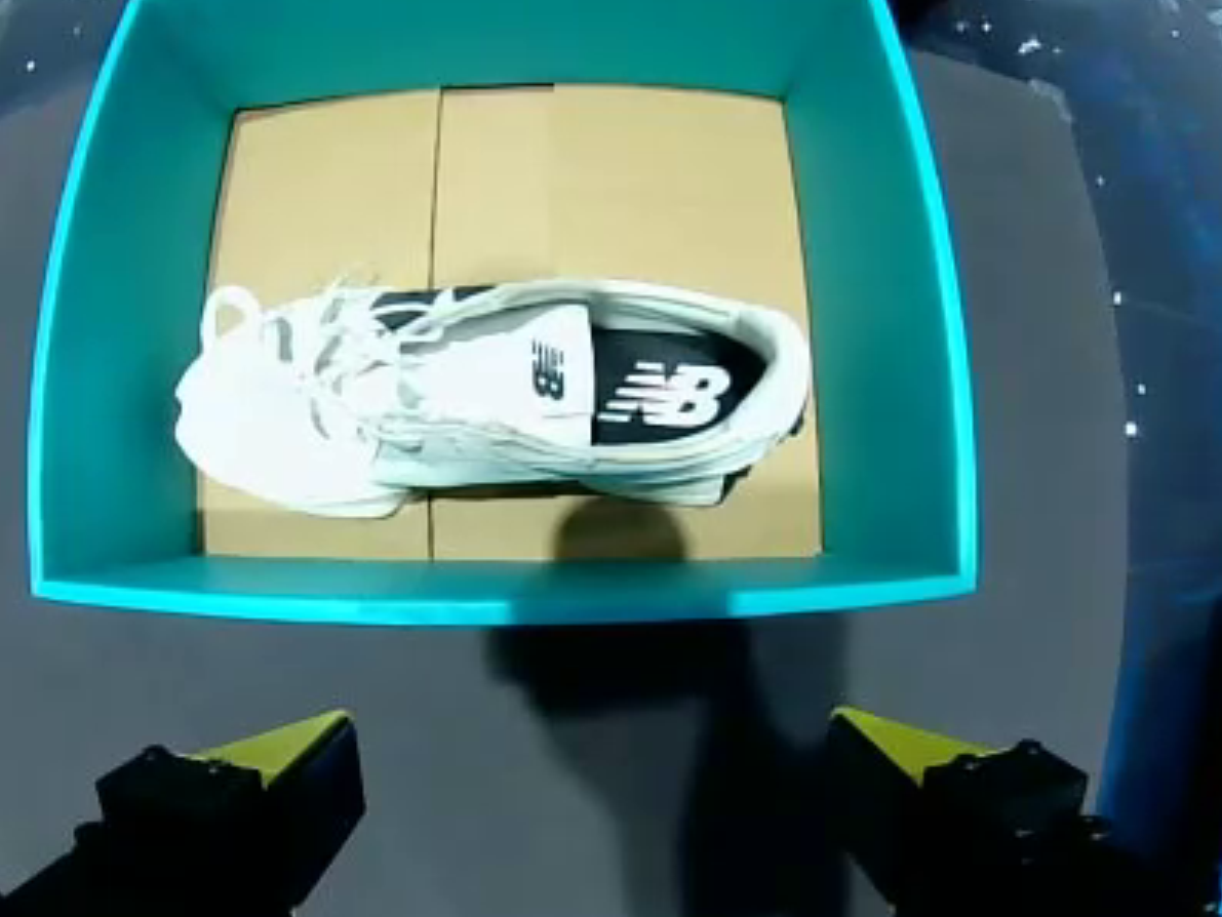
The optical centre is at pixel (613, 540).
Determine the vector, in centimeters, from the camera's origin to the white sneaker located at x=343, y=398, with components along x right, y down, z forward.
[-9.7, -3.6, 23.8]

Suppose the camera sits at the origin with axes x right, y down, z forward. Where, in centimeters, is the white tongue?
[-3.0, -4.6, 24.0]

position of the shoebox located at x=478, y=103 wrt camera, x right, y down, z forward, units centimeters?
[-6.9, -23.3, 33.9]

